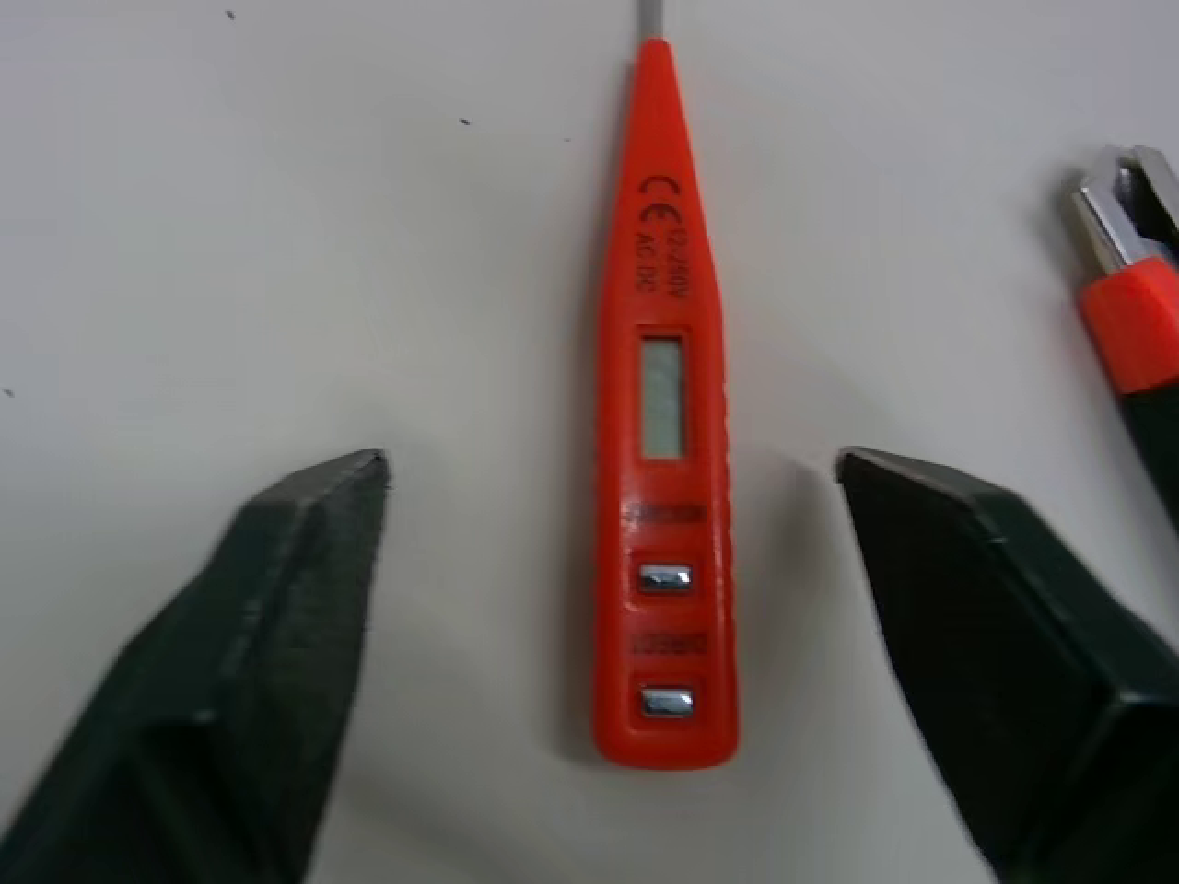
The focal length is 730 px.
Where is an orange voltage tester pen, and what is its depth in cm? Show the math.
Position in the image: (669, 422)
Edge pixels: (666, 43), (666, 768)
Apparent size = 768 − 43 = 725 px
Physical size ≈ 10.3 cm
Distance from the camera = focal length × physical size / apparent size = 730 × 10.3 / 725 = 10.4 cm
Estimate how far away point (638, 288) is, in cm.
9.9
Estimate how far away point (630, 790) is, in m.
0.091
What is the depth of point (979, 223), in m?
0.115
